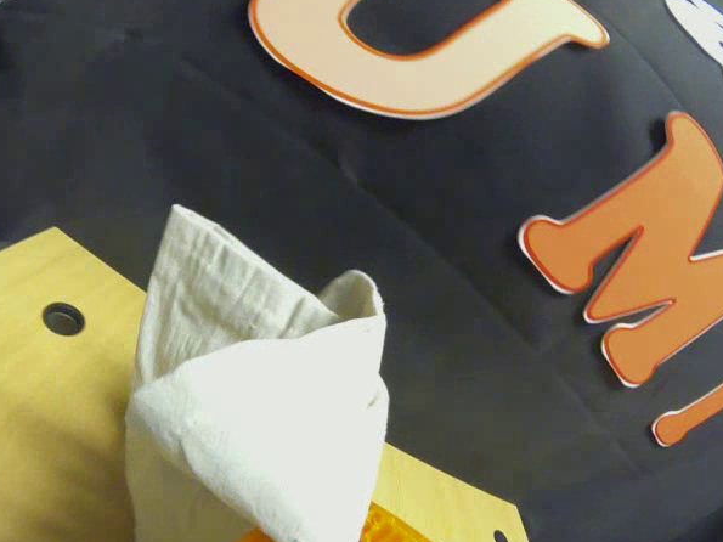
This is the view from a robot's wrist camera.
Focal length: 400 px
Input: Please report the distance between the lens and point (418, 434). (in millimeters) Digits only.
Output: 578
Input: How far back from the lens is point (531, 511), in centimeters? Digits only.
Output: 71.8
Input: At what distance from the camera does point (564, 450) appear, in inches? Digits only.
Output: 23.3
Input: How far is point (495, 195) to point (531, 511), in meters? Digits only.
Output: 0.857
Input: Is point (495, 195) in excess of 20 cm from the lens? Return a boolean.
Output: true
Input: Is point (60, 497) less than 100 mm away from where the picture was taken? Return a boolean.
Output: false
